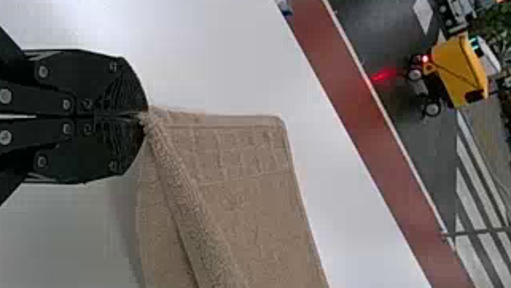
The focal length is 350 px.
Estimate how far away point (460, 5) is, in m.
8.245
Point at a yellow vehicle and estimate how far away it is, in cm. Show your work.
Pixel: (449, 69)
Edges: (439, 45), (465, 103)
Span in the image = √((465 - 439)² + (103 - 45)²) = 64 px
True span ≈ 74.6 cm
Distance from the camera = focal length · true span / span in the image = 350 · 74.6 / 64 = 408.0 cm
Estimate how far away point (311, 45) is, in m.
2.588
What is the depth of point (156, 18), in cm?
35.5
